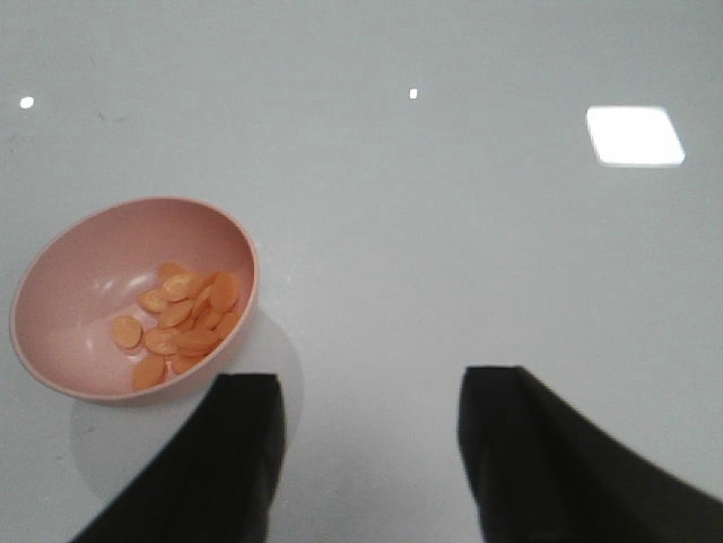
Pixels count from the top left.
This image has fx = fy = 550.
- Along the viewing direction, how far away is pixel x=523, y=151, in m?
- ~0.448 meters
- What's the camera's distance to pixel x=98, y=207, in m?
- ~0.421 meters
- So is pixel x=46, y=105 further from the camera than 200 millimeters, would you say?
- yes
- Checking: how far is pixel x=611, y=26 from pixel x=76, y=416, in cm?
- ~57.0 centimeters
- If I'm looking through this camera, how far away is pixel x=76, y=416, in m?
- ~0.323 meters
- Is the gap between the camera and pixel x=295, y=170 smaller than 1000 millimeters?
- yes
